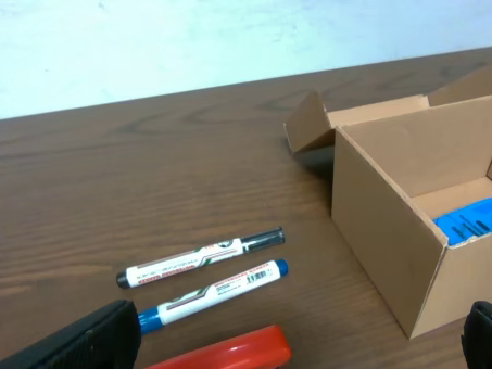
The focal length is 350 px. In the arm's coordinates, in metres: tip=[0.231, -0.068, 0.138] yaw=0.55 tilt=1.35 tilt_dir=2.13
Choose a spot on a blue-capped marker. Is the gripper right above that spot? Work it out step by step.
Blue-capped marker: pixel (239, 283)
Spot straight below the gripper: below the image
Offset right in the image ≈ -0.047 m
Offset up in the image ≈ 0.115 m
Image right, in the arm's axes = (cos(yaw), sin(yaw)) = (cos(0.55), sin(0.55)) = (0.853, 0.523)
Image up, in the arm's axes = (-sin(yaw), cos(yaw)) = (-0.523, 0.853)
Move = offset right · image right + offset up · image up = -0.047 · (0.853, 0.523) + 0.115 · (-0.523, 0.853) = (-0.100, 0.074) m
New position = tip + move = (0.231, -0.068) + (-0.100, 0.074) = (0.131, 0.006) m
Length of the move = √((-0.100)² + 0.074²) = 0.124 m
Lined up (within 0.02 m)? 0.124 ≥ 0.02, so no
